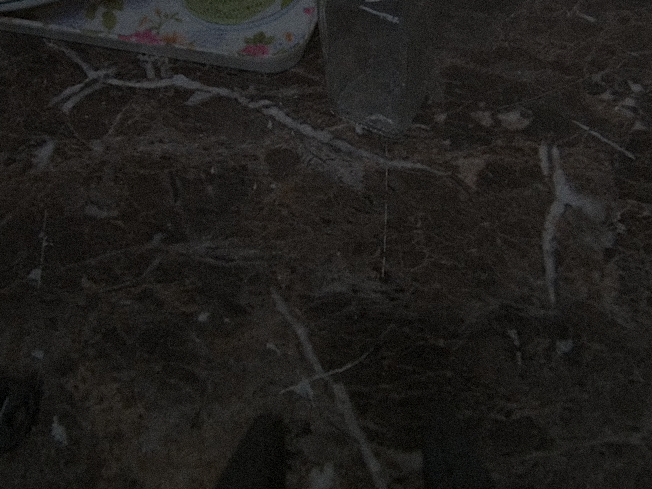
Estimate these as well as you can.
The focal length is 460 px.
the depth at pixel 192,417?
about 172 millimeters
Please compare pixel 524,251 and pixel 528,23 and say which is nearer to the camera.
pixel 524,251
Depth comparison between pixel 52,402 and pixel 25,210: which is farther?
pixel 25,210
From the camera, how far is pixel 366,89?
about 188 millimeters
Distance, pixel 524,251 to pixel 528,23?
about 128 millimeters
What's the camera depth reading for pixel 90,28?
about 253 millimeters
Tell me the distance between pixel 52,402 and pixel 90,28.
about 184 millimeters
